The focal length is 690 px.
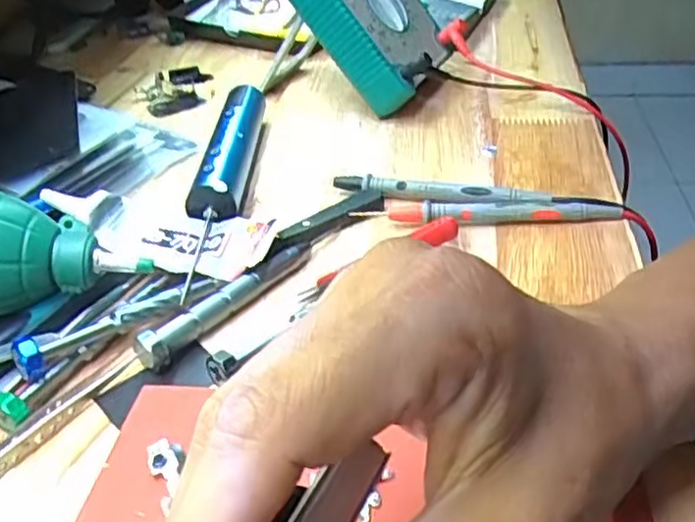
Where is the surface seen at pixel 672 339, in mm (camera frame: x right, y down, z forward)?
(93, 23, 197)

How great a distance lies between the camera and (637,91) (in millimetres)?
2168

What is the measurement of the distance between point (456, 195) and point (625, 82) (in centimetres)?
212.2

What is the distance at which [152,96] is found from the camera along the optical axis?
577mm

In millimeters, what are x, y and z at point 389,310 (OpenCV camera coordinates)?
(8, 9, 126)

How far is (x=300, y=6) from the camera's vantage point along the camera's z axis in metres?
0.489

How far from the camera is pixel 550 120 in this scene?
493 mm

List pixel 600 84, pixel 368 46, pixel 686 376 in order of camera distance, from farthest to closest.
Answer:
pixel 600 84
pixel 368 46
pixel 686 376

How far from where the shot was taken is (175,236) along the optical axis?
37.4 cm

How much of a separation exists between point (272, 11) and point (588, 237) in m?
0.418

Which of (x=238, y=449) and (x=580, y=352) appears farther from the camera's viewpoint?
(x=580, y=352)

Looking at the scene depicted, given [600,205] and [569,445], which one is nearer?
[569,445]

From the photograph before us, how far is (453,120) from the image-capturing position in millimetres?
499

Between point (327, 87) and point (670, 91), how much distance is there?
74.00 inches

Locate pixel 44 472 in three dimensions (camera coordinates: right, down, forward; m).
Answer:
(-0.116, 0.081, 0.266)

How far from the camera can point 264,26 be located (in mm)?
669

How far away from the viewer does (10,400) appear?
27.8 centimetres

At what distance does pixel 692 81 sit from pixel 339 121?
200.1 cm

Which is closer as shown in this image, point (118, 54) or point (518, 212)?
point (518, 212)

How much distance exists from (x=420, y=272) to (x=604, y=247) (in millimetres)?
262

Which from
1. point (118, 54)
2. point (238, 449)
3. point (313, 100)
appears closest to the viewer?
point (238, 449)

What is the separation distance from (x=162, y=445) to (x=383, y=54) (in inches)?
12.71

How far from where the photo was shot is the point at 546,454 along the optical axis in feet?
0.460
